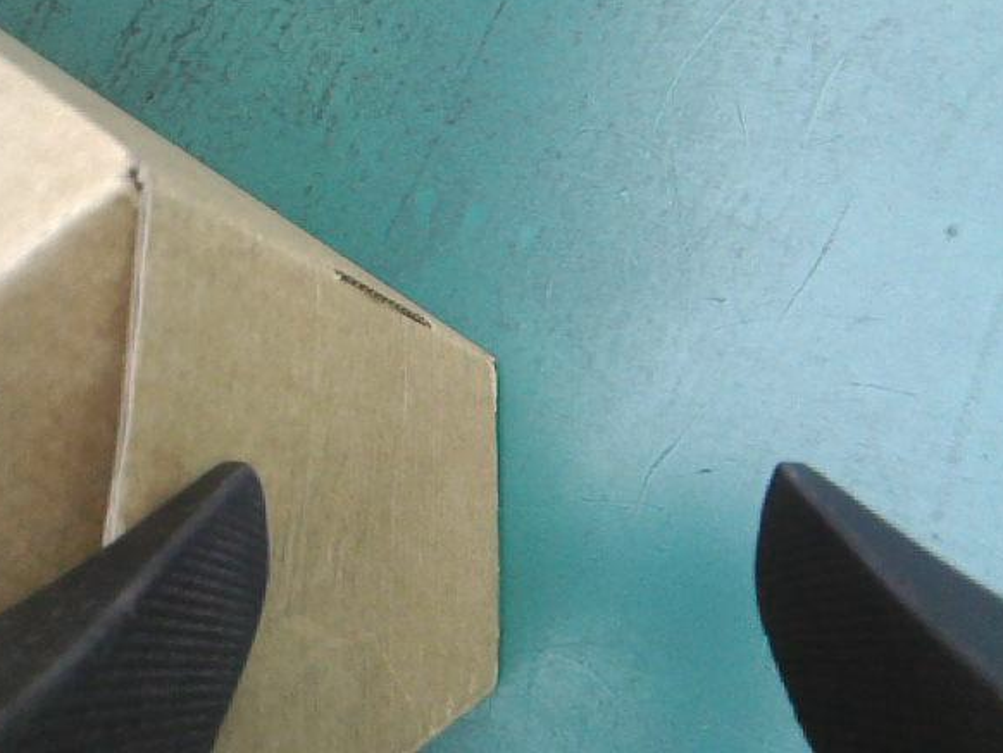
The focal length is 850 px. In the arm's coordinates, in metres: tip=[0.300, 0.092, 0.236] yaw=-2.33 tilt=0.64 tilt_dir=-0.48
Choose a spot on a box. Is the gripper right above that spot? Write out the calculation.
Box: pixel (149, 329)
Where the gripper would land: (595, 523)
Offset right in the picture: about -0.044 m
Offset up in the picture: about 0.023 m
Picture right, in the arm's axes = (cos(yaw), sin(yaw)) = (cos(-2.33), sin(-2.33)) = (-0.688, -0.725)
Picture up, in the arm's axes = (-sin(yaw), cos(yaw)) = (0.725, -0.688)
Move = offset right * picture right + offset up * picture up = -0.044 * (-0.688, -0.725) + 0.023 * (0.725, -0.688) = (0.047, 0.016) m
Goal = tip + move = (0.300, 0.092) + (0.047, 0.016) = (0.347, 0.108) m
Length of the move = sqrt(0.047^2 + 0.016^2) = 0.050 m
Lined up (within 0.02 m)? 0.050 >= 0.02, so no
